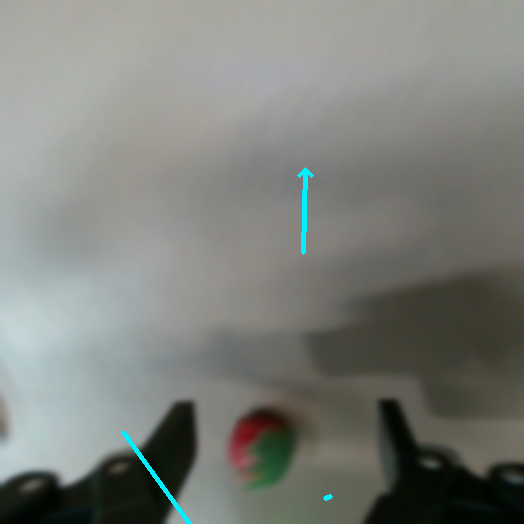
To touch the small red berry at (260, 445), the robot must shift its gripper 1.4 cm left, 2.6 cm down and 2.5 cm forward.
